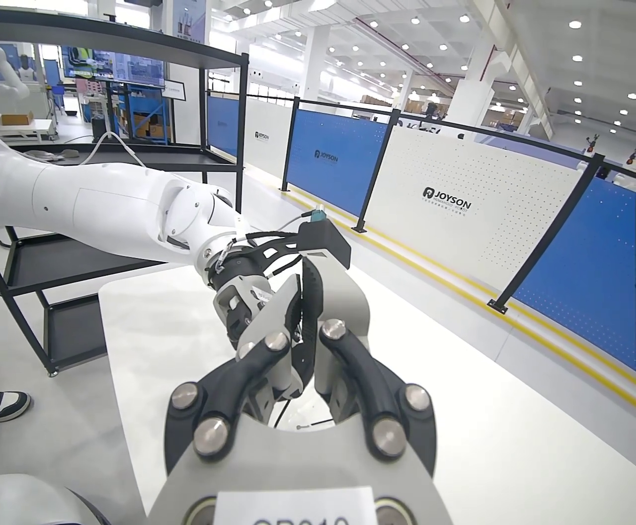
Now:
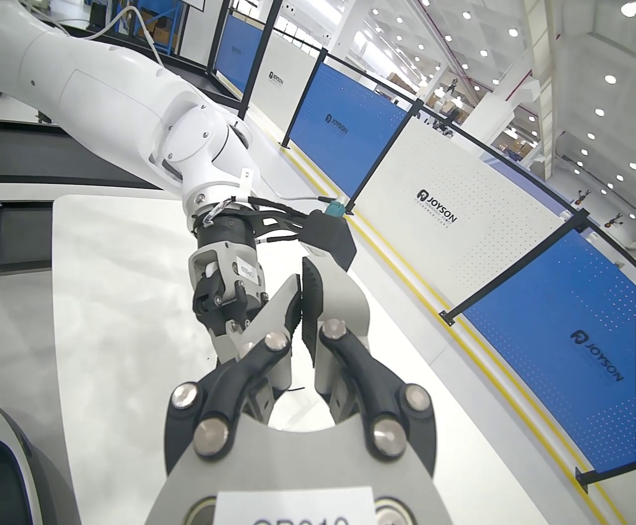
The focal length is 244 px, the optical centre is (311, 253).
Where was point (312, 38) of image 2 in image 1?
[283, 92]
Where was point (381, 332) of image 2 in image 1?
[427, 336]
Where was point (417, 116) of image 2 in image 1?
[399, 124]
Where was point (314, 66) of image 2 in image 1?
[292, 114]
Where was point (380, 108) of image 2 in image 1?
[362, 129]
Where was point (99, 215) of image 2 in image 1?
[136, 293]
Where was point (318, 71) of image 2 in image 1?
[296, 117]
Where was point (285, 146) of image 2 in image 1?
[285, 190]
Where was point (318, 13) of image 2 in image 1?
[283, 68]
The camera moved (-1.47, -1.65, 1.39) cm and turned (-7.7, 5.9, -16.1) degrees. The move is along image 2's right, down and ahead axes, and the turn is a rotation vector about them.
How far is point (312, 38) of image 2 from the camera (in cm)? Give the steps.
In image 1: (283, 92)
Lens distortion: too large to triangulate
Depth ≈ 378.9 cm
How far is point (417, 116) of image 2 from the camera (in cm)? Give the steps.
In image 1: (399, 124)
Lens distortion: small
Without the rotation = (399, 124) rotated by (7.7, -5.9, 16.1) degrees = (415, 114)
Disparity in x = 415 - 417 = -2 px, too small to triangulate
Depth ≈ 146.3 cm
